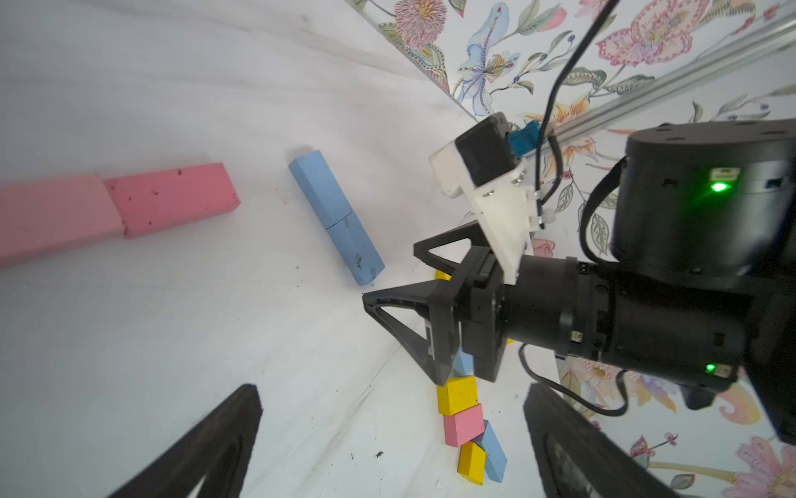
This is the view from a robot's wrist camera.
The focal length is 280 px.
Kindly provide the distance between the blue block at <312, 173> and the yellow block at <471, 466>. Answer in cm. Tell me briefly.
Around 32.4 centimetres.
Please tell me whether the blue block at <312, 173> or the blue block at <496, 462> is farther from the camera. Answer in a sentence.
I'd go with the blue block at <496, 462>.
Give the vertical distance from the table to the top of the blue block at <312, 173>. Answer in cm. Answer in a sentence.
Its top is 1.5 centimetres up.
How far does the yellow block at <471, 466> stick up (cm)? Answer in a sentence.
It's 1.5 centimetres tall.
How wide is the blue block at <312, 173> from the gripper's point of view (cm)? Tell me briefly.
Maybe 3.0 centimetres.
